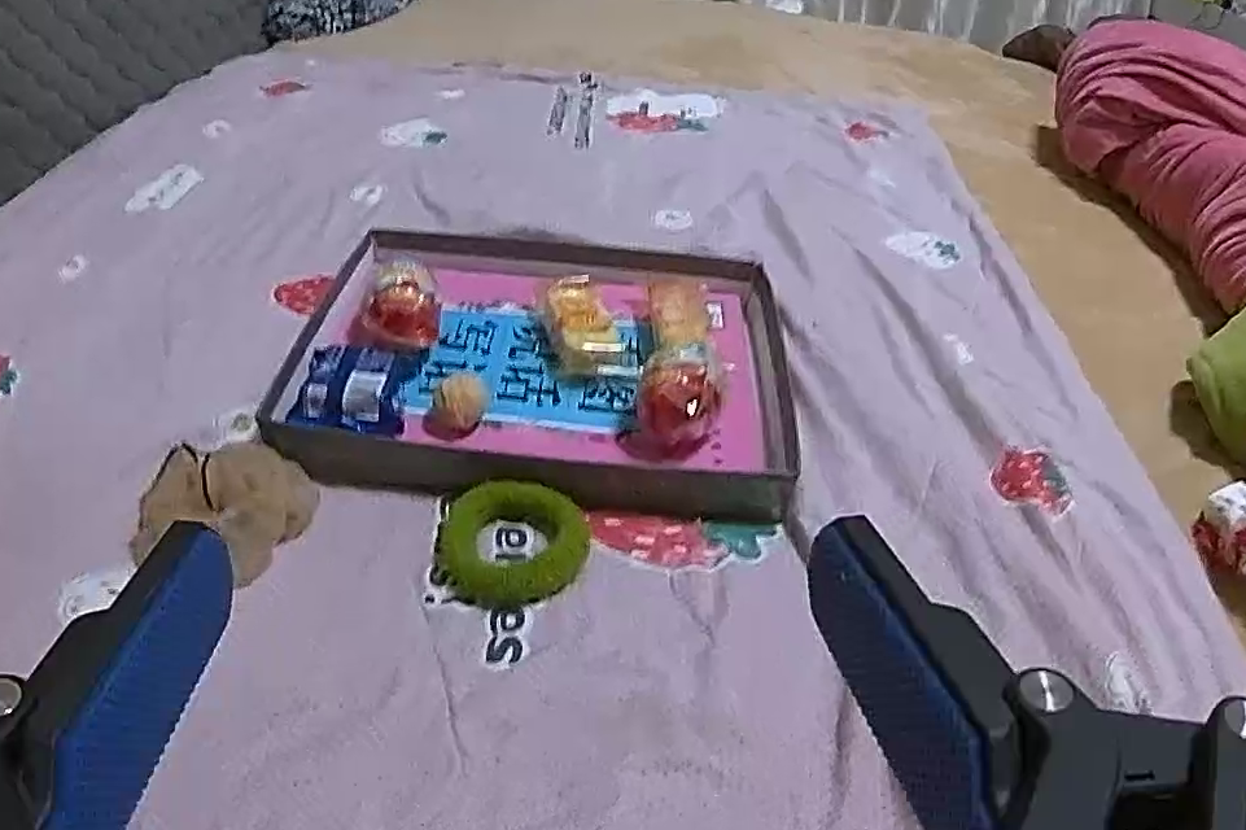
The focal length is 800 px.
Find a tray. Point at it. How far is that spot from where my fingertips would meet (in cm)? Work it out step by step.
Where the fingertips would meet: at (531, 527), depth ≈ 12.9 cm
Tray: at (327, 433), depth ≈ 42.3 cm
Ahead = object depth - fingertip depth = 42.3 - 12.9 = 29.4 cm
Right of the fingertips ≈ -10.9 cm
Down from the fingertips ≈ 3.2 cm
Total distance = √(ahead² + right² + down²) = √(29.4² + (-10.9)² + 3.2²) = 31.5 cm
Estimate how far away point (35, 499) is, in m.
0.384
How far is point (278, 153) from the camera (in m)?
0.780
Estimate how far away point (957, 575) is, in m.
0.357
